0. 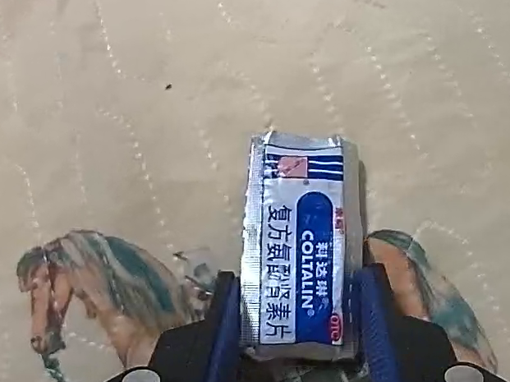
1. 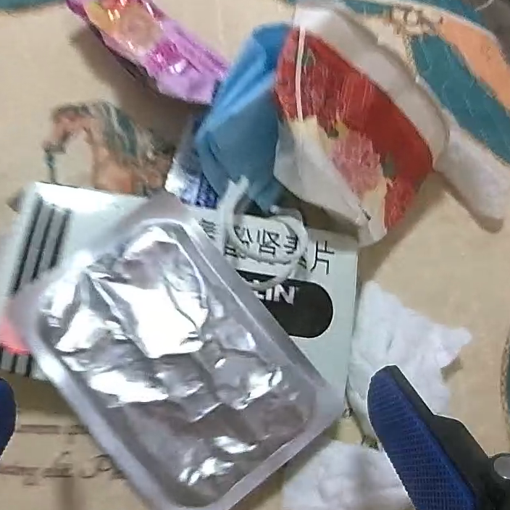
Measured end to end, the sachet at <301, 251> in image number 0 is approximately 5.3 centimetres.
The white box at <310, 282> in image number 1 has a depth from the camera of 15.4 centimetres.
